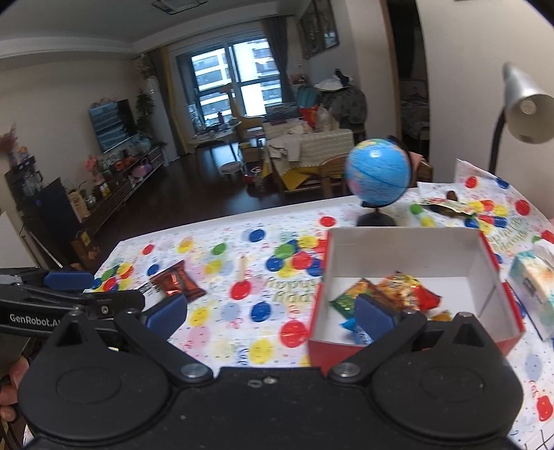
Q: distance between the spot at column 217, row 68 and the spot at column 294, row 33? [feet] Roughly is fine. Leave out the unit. 5
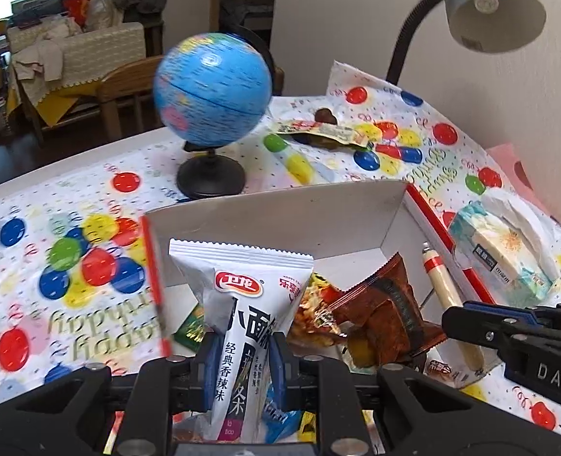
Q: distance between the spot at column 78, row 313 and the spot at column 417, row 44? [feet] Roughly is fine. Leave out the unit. 3
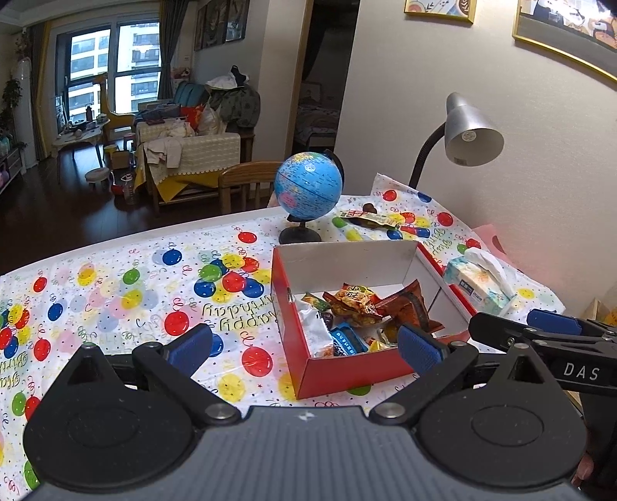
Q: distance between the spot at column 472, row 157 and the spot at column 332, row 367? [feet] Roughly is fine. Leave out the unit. 2
